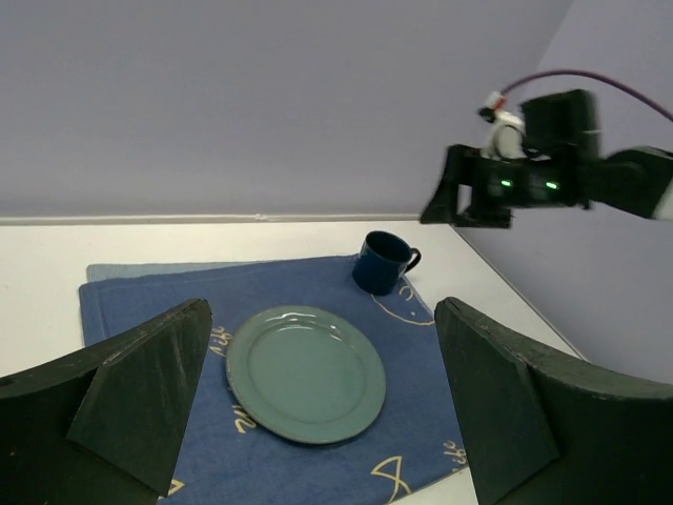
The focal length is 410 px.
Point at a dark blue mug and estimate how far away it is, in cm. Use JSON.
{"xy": [386, 258], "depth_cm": 76.7}
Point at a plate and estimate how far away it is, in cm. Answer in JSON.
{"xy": [305, 374], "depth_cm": 55.3}
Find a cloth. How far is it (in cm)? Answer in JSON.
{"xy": [232, 462], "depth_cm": 43.8}
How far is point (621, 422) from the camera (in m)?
0.054
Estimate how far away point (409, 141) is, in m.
0.878
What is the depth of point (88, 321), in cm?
51.8
